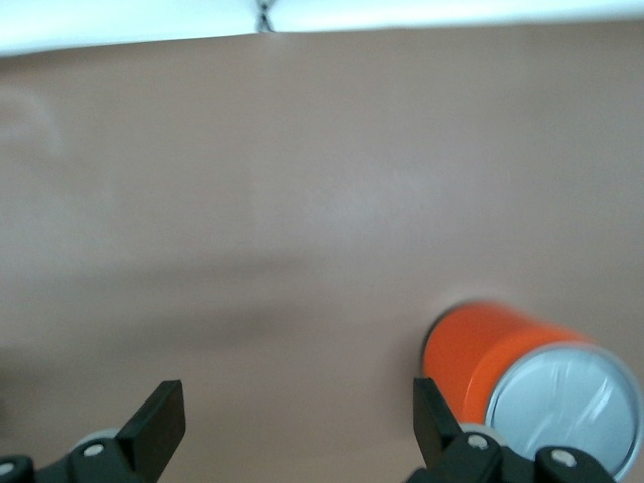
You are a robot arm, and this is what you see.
| the grey lid at 566,405 lateral side | right |
| tool tip to the grey lid at 566,405 along axis | 21.4cm |
